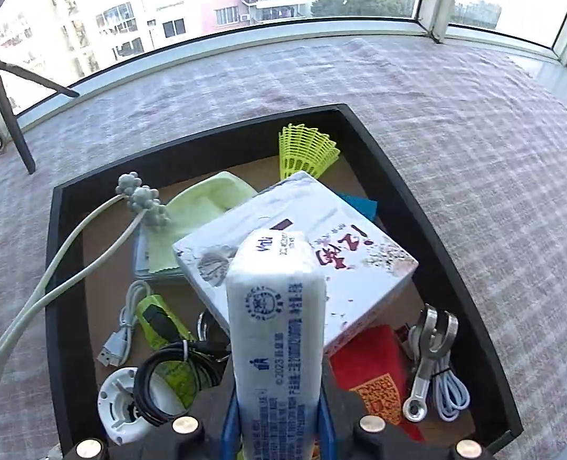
the red packet at 375,376 camera range: 18 cm.
the metal wrench at 428,355 range from camera: 19 cm.
the black tray at 67,297 range from camera: 22 cm.
the white printed box at 304,250 distance from lens: 9 cm.
